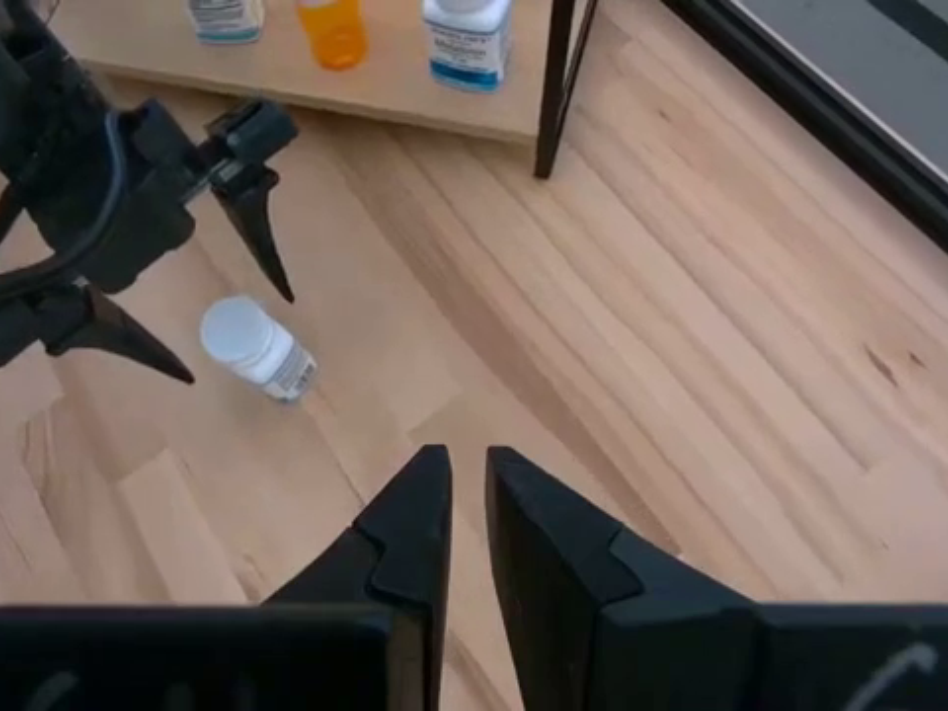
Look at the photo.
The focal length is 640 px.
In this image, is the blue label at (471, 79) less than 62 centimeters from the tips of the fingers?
yes

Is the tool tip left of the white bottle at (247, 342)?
no

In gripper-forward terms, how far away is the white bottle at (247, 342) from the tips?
239 millimeters

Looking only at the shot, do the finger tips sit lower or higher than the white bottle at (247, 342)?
lower

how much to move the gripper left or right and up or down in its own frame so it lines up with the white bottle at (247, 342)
101 millimeters left, then 61 millimeters down

